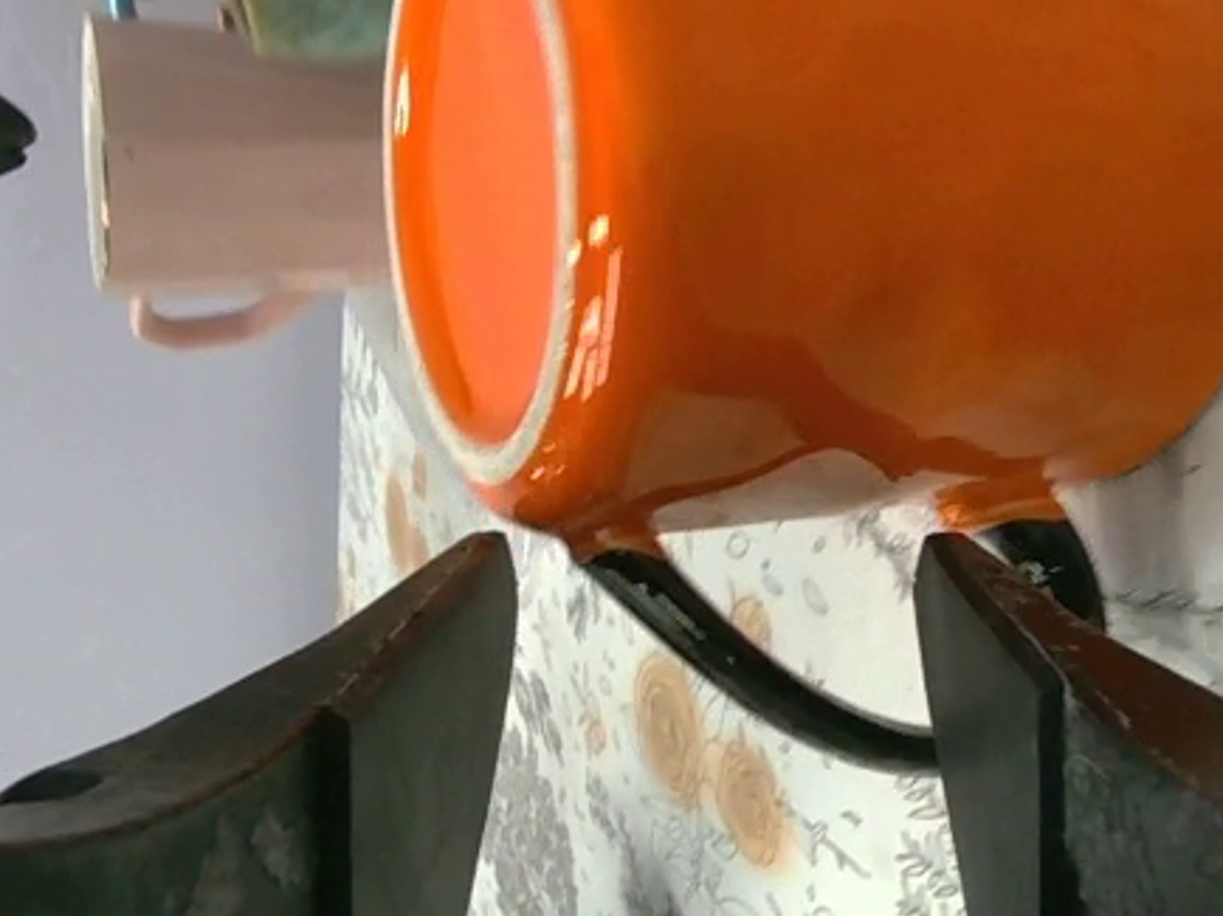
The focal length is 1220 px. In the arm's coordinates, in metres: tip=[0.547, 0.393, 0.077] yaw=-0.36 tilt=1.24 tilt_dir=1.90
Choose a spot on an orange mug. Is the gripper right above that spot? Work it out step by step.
Orange mug: pixel (838, 83)
Going straight down, the gripper lands at: (715, 549)
Error right in the image ≈ 0.034 m
Error up in the image ≈ 0.050 m
Image right, in the arm's axes = (cos(yaw), sin(yaw)) = (cos(-0.36), sin(-0.36)) = (0.936, -0.352)
Image up, in the arm's axes = (-sin(yaw), cos(yaw)) = (0.352, 0.936)
Move = error right × image right + error up × image up = 0.034 × (0.936, -0.352) + 0.050 × (0.352, 0.936) = (0.049, 0.035) m
Goal = tip + move = (0.547, 0.393) + (0.049, 0.035) = (0.596, 0.428) m
Distance to move = √(0.049² + 0.035²) = 0.060 m
Lined up (within 0.02 m)? 0.060 ≥ 0.02, so no
